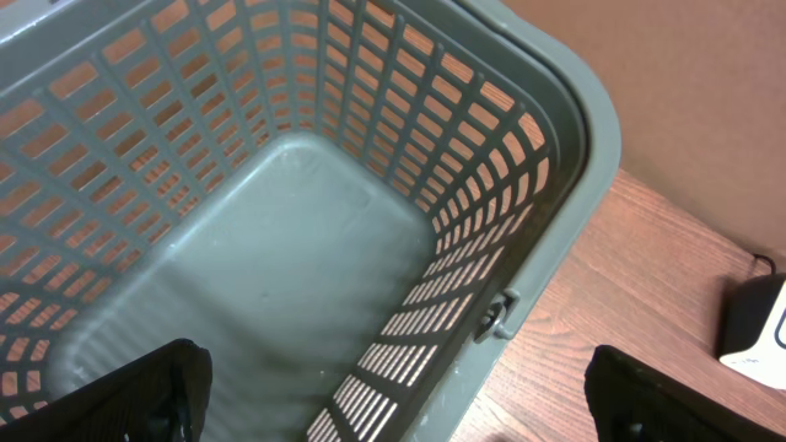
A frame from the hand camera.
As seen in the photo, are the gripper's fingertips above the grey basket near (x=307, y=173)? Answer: No.
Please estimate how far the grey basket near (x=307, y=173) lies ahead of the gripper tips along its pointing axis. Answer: Approximately 37.1cm.
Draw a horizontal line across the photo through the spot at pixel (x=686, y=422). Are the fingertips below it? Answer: No.
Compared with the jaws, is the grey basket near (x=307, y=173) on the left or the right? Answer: Left.
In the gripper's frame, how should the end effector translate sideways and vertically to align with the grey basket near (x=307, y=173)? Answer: 10.1cm left, then 8.2cm down.
